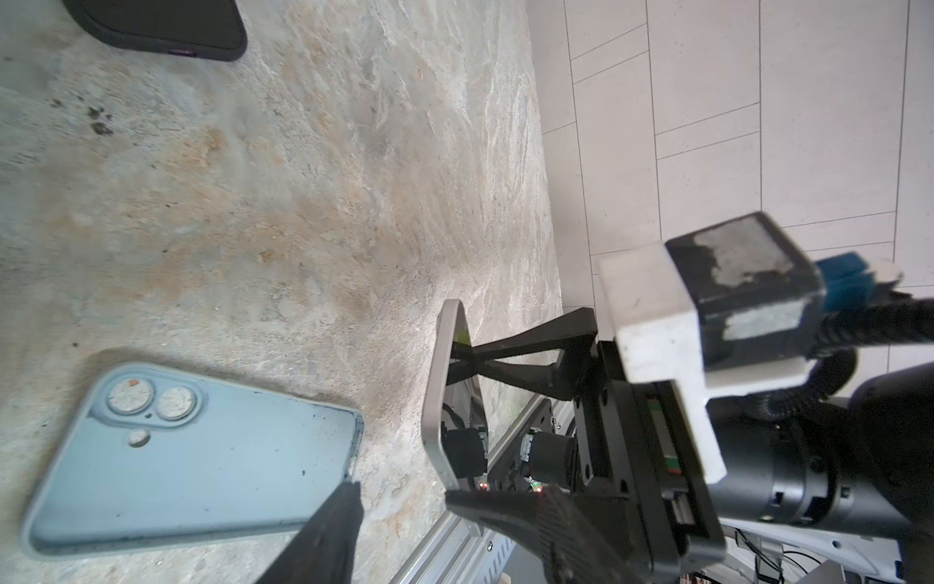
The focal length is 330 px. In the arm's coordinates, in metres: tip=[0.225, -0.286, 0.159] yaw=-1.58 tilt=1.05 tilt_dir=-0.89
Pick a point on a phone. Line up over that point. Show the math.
Phone: pixel (444, 404)
Going straight down, the gripper lands at: (231, 431)
Gap right in the picture: about 0.033 m
Gap up in the picture: about 0.019 m
Picture right, in the arm's axes = (cos(yaw), sin(yaw)) = (cos(-1.58), sin(-1.58)) = (-0.009, -1.000)
Picture up, in the arm's axes = (-sin(yaw), cos(yaw)) = (1.000, -0.009)
Move = gap right * picture right + gap up * picture up = 0.033 * (-0.009, -1.000) + 0.019 * (1.000, -0.009) = (0.019, -0.033) m
Target = tip + move = (0.225, -0.286) + (0.019, -0.033) = (0.244, -0.319) m
Length of the move = sqrt(0.019^2 + (-0.033)^2) = 0.038 m
Already lined up (within 0.02 m)? 0.038 >= 0.02, so no
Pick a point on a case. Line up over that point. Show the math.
Case: pixel (192, 455)
Going straight down, the gripper lands at: (231, 431)
Gap right in the picture: about -0.017 m
Gap up in the picture: about -0.008 m
Picture right, in the arm's axes = (cos(yaw), sin(yaw)) = (cos(-1.58), sin(-1.58)) = (-0.009, -1.000)
Picture up, in the arm's axes = (-sin(yaw), cos(yaw)) = (1.000, -0.009)
Move = gap right * picture right + gap up * picture up = -0.017 * (-0.009, -1.000) + (-0.008) * (1.000, -0.009) = (-0.008, 0.017) m
Target = tip + move = (0.225, -0.286) + (-0.008, 0.017) = (0.217, -0.269) m
Length of the move = sqrt((-0.008)^2 + 0.017^2) = 0.019 m
Already lined up (within 0.02 m)? 0.019 < 0.02, so yes
